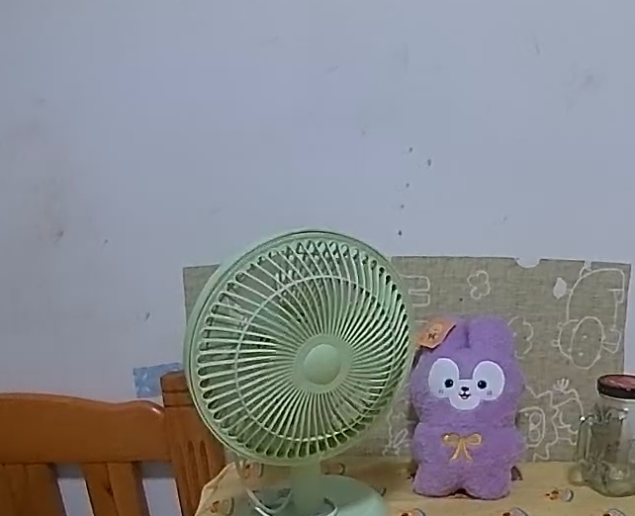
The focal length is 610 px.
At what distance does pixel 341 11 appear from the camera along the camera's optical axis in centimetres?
77.3

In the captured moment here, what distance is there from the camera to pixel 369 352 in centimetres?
54.3

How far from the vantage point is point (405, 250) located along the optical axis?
775mm

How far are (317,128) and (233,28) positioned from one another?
19.2cm

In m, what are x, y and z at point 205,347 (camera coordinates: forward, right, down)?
(0.503, -0.094, 0.071)

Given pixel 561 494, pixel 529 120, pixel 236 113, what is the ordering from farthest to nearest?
pixel 236 113
pixel 529 120
pixel 561 494

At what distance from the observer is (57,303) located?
85.9 cm

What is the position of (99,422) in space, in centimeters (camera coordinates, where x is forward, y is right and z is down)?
(83.1, -32.4, 21.6)

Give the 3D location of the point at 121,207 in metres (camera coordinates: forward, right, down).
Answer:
(0.834, -0.275, -0.085)

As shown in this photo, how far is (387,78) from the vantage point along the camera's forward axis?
76.8 cm

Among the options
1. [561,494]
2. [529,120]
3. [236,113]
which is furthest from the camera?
[236,113]

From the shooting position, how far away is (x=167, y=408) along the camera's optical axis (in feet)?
2.647

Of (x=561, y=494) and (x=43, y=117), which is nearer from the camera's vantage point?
(x=561, y=494)

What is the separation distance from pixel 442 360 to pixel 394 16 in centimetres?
45.6

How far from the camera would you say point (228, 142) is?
80.5 centimetres

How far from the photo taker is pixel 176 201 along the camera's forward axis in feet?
2.690

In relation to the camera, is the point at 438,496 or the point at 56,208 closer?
the point at 438,496

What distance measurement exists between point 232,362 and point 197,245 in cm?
34.2

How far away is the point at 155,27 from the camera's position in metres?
0.815

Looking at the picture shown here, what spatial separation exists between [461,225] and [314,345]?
1.081 feet

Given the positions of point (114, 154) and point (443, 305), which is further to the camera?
point (114, 154)

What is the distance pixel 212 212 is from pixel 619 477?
62.1 centimetres

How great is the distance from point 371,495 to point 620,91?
1.983ft
